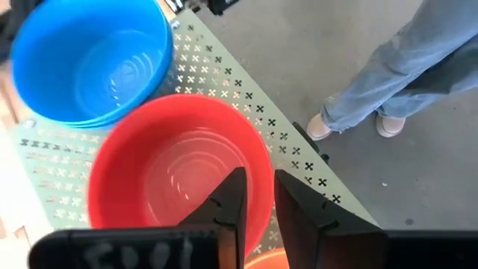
### What is the two-direction offset between the gripper axis and the matt perforated metal plate at (223, 71) (inches)? Positive means right and up.
(-1.1, +1.4)

### Is the red bowl at (175, 168) on the gripper's right or left side?
left

### would 7 inches of forward travel leave the gripper short of the red bowl at (175, 168)
No.

### How far in the gripper's pointing direction does the matt perforated metal plate at (223, 71) lie beyond the fingertips (inches)?
5.3

